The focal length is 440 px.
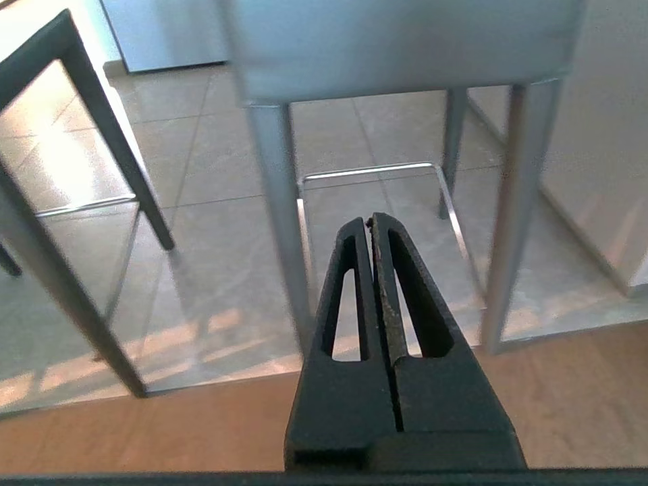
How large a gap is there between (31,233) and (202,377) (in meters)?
0.41

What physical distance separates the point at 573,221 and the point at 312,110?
1.04m

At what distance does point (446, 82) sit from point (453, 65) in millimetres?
19

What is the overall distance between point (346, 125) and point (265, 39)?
112.5cm

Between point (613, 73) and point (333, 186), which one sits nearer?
point (613, 73)

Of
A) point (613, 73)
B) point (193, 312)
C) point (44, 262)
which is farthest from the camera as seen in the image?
point (193, 312)

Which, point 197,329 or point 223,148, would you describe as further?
point 223,148

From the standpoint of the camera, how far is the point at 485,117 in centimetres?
143.8

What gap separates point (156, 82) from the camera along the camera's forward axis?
196.9 cm

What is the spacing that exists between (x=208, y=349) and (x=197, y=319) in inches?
3.44

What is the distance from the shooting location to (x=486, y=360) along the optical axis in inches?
31.85

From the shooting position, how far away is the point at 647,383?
73.8 centimetres

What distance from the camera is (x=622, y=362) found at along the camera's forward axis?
30.35 inches

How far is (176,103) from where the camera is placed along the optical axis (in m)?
1.79

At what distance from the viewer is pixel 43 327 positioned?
0.96 metres

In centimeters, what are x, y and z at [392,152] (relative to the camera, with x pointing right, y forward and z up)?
(22.0, 138.4, 28.9)

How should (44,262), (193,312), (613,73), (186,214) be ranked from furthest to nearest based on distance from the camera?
(186,214) → (193,312) → (613,73) → (44,262)

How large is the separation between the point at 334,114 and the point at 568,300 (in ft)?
3.44

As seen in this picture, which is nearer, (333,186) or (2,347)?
(2,347)

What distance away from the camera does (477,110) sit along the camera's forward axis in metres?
1.51

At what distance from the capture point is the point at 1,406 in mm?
828

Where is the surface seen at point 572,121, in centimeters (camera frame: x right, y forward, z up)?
(51.8, 88.3, 25.2)

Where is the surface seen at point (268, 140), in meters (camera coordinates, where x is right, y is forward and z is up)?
(-0.065, 0.523, 0.122)
